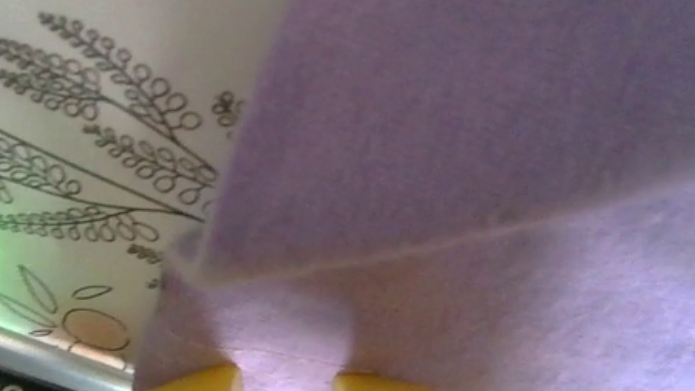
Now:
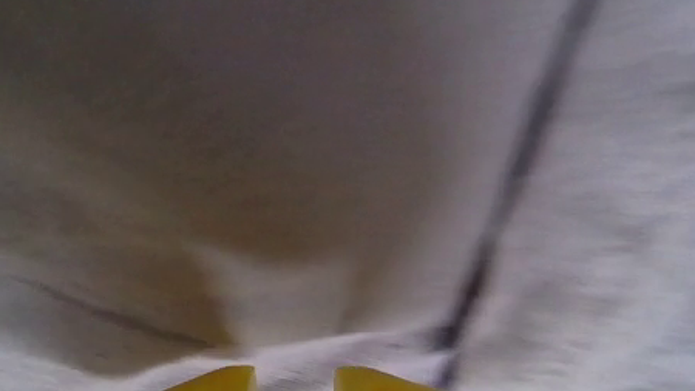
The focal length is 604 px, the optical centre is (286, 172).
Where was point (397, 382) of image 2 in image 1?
on the gripper
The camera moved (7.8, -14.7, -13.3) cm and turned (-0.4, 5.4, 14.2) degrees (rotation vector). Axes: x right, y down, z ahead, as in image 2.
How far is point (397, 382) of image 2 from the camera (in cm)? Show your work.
Match in image 1: it moves with the camera, so can't triangulate
Depth ≈ 8.3 cm
